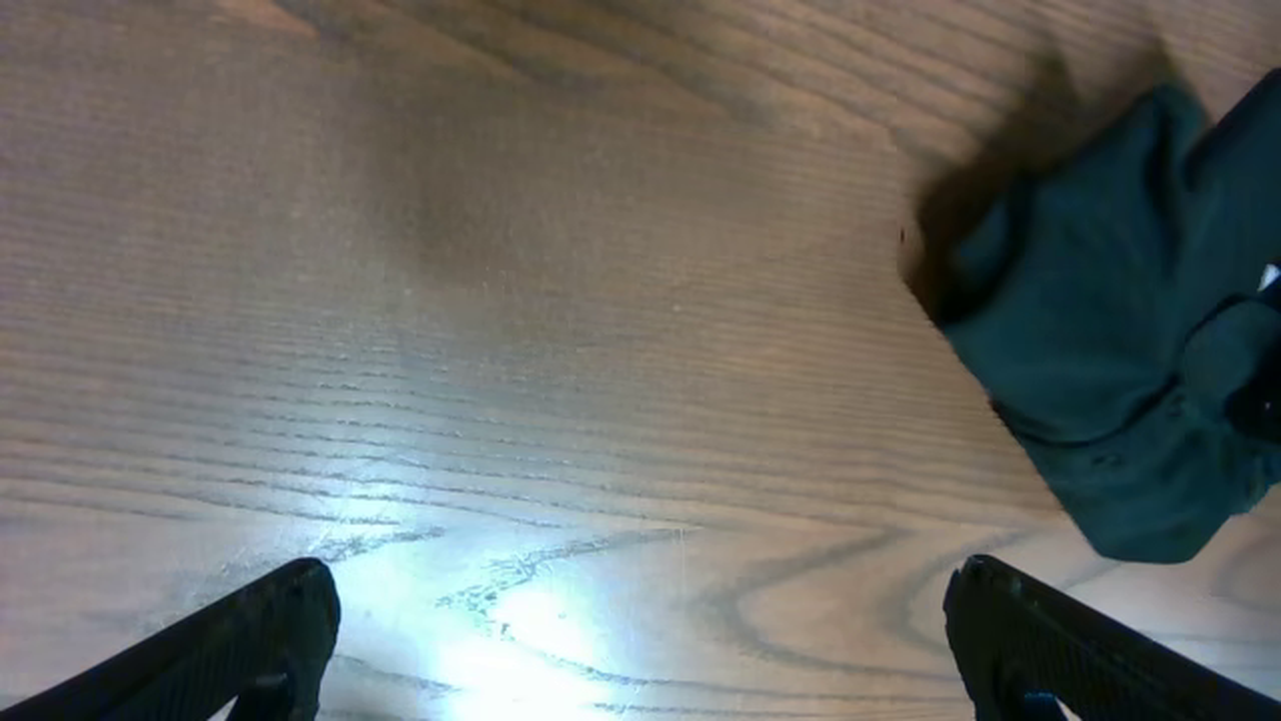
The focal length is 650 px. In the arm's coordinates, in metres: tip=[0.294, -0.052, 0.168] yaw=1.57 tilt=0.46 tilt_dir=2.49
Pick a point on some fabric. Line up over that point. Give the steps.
Fabric: pixel (1109, 323)
Going straight down, the gripper lands at: (517, 403)
Gap right in the image ≈ 0.252 m
Gap up in the image ≈ 0.035 m
Image right, in the arm's axes = (cos(yaw), sin(yaw)) = (cos(1.57), sin(1.57)) = (0.001, 1.000)
Image up, in the arm's axes = (-sin(yaw), cos(yaw)) = (-1.000, 0.001)
Move = gap right · image right + gap up · image up = 0.252 · (0.001, 1.000) + 0.035 · (-1.000, 0.001) = (-0.035, 0.252) m
Goal = tip + move = (0.294, -0.052) + (-0.035, 0.252) = (0.259, 0.200) m
Distance to move = √((-0.035)² + 0.252²) = 0.254 m
Already lined up (within 0.02 m)? 0.254 ≥ 0.02, so no
